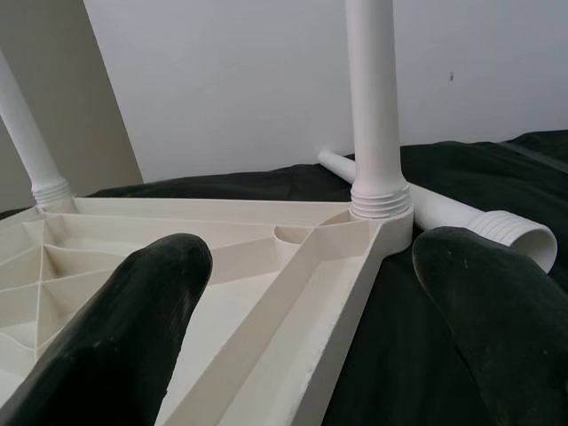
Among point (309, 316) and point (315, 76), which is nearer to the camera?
point (309, 316)

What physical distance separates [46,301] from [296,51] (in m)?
0.429

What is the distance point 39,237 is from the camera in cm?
43.5

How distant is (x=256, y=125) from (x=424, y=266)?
488 mm

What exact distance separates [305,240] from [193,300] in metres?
0.175

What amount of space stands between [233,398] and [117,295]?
0.132 m

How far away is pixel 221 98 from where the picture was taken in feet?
1.812

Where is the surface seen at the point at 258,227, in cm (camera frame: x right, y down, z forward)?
(-2.1, 1.8, 30.2)

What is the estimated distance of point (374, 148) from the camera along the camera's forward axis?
0.896 ft

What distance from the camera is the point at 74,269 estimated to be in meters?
0.336

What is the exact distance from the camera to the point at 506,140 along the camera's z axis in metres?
0.501

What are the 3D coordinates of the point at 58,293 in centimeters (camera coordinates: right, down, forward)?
(-17.2, 6.6, 27.0)

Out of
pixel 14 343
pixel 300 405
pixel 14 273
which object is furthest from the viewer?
pixel 14 273

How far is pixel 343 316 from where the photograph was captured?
0.189m

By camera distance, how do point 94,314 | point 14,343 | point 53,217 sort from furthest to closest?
point 53,217, point 14,343, point 94,314

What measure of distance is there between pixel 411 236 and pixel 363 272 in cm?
8.7

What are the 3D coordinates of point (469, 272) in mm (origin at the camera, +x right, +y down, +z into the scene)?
(40, 14, 77)

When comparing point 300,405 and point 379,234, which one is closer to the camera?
point 300,405

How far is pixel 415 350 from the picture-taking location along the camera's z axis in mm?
186

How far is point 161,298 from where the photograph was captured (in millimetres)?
71

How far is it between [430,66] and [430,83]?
0.023 metres

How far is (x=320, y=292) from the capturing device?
24.3cm
